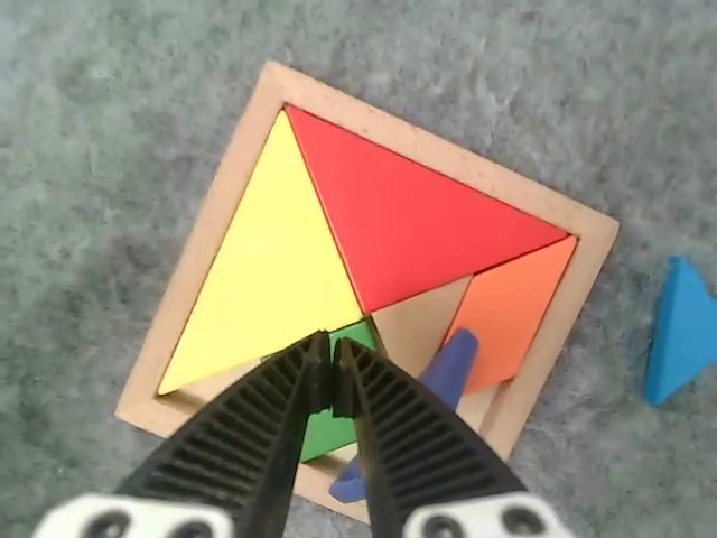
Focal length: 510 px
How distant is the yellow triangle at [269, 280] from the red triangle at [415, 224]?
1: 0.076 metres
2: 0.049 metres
2

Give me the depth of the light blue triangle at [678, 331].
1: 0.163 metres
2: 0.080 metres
1

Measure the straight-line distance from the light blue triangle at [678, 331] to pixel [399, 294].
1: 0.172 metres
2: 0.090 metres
2

